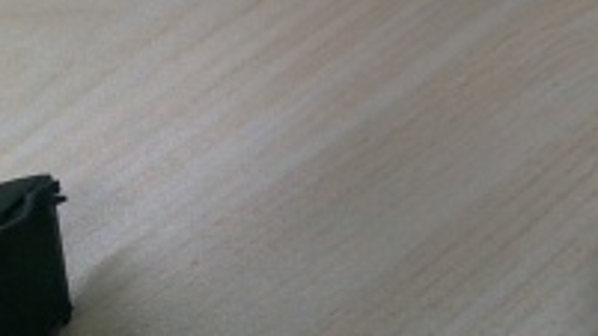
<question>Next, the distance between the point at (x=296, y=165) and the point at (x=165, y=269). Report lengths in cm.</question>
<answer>3 centimetres.</answer>
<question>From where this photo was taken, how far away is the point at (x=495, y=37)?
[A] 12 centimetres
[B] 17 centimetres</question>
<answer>[A] 12 centimetres</answer>
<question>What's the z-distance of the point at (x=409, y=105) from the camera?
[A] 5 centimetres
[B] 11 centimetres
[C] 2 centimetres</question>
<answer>[B] 11 centimetres</answer>
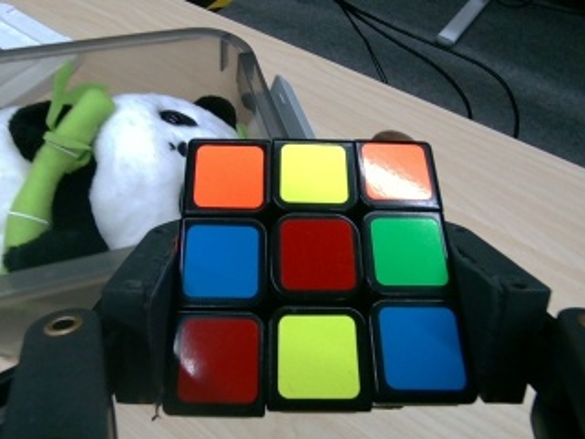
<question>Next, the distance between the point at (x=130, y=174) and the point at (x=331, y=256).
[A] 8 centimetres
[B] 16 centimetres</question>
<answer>[B] 16 centimetres</answer>
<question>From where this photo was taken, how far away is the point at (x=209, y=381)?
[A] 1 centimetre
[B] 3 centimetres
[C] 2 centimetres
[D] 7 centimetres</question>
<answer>[D] 7 centimetres</answer>
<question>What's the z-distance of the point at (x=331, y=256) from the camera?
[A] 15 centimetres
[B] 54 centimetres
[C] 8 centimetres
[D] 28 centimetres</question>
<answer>[C] 8 centimetres</answer>
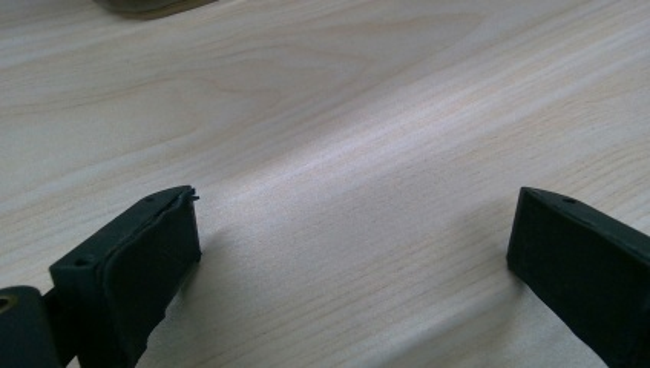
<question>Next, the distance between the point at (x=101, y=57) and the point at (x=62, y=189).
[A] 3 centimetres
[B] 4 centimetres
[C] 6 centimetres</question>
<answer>[C] 6 centimetres</answer>
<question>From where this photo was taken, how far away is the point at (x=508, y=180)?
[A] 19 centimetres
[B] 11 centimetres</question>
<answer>[B] 11 centimetres</answer>
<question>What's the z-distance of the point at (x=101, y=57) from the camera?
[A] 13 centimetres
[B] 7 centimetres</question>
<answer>[A] 13 centimetres</answer>
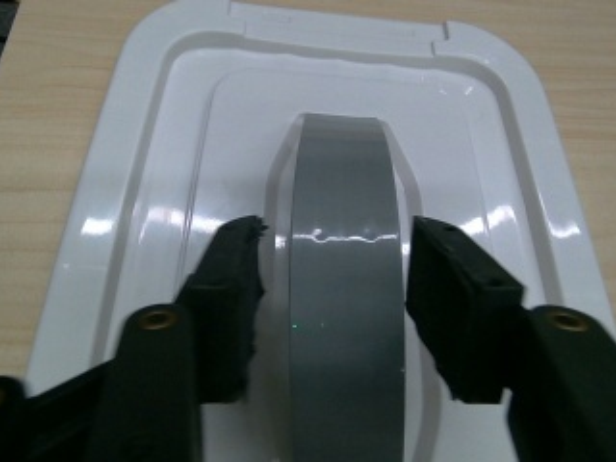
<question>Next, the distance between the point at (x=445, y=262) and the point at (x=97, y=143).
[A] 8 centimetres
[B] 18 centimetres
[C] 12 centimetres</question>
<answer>[C] 12 centimetres</answer>
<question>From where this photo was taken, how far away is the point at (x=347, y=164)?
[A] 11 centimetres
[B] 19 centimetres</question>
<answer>[A] 11 centimetres</answer>
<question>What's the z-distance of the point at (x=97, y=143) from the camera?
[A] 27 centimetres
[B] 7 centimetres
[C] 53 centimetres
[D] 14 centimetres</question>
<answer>[D] 14 centimetres</answer>
